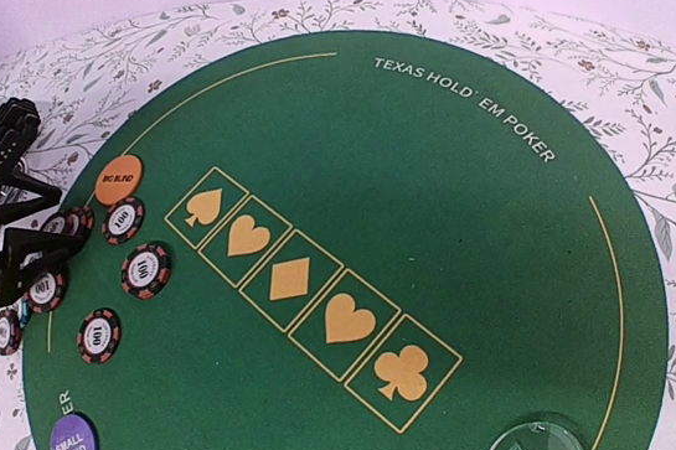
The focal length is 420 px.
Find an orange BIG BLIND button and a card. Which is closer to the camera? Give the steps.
Orange BIG BLIND button: pixel (119, 180), depth ≈ 31.2 cm
Card: pixel (345, 322), depth ≈ 24.7 cm
Comparison: 24.7 < 31.2
Answer: card
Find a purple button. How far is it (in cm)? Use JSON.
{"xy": [72, 444], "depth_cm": 24.2}
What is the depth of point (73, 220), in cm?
30.3
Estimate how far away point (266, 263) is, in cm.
26.8
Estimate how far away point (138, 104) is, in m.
0.351
